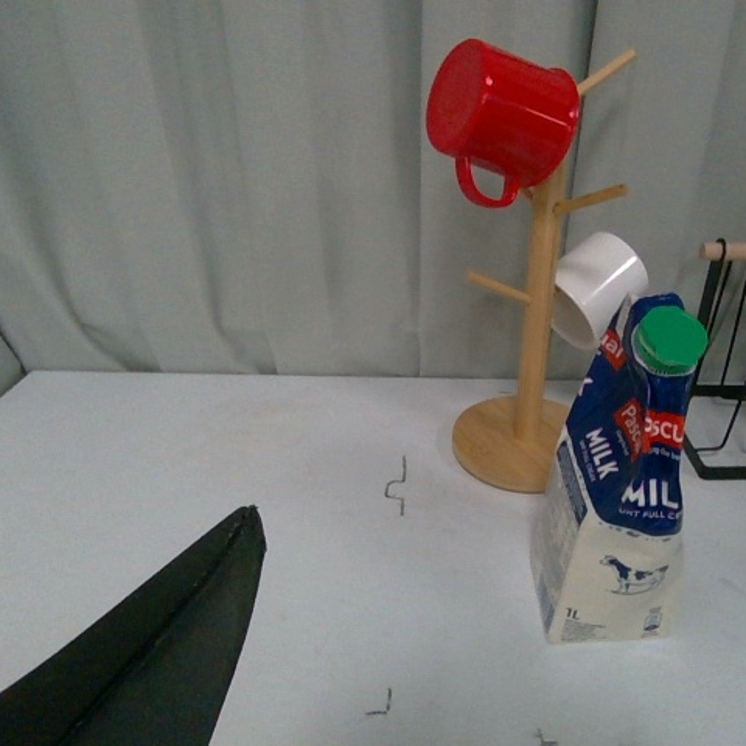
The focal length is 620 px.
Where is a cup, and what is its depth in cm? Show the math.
Pixel: (502, 112)
Edge pixels: (470, 200), (521, 58)
Apparent size = sqrt((521 - 470)^2 + (200 - 58)^2) = 151 px
Real size ≈ 8.4 cm
Distance from the camera = focal length * real size / apparent size = 620 * 8.4 / 151 = 34.5 cm
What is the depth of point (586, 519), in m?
0.320
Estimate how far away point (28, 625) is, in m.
0.378
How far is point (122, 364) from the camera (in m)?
0.637
